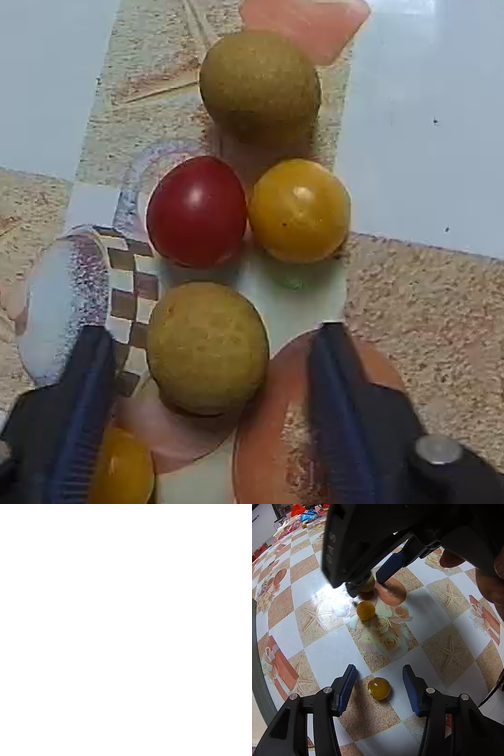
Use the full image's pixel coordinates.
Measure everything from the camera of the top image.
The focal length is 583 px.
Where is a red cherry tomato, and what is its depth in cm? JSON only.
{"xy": [196, 210], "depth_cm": 11.9}
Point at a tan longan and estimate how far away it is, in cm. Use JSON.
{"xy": [207, 347], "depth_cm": 11.0}
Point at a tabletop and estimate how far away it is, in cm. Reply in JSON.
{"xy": [461, 81], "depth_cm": 12.7}
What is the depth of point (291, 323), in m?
0.130
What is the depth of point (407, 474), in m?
0.075
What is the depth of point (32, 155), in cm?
15.2
